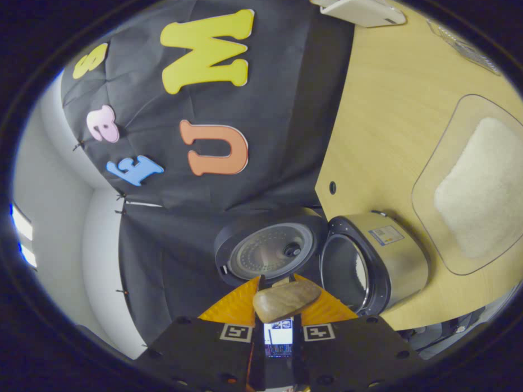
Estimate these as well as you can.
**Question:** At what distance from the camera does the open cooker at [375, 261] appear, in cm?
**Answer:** around 25.9 cm

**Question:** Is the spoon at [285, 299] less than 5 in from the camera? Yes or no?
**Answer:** yes

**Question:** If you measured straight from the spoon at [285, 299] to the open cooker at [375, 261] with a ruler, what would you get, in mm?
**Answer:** around 256 mm

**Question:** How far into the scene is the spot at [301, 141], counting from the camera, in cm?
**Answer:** around 76.8 cm

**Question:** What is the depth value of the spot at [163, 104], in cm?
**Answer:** around 54.4 cm

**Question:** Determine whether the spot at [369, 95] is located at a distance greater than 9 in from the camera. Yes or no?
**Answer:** yes

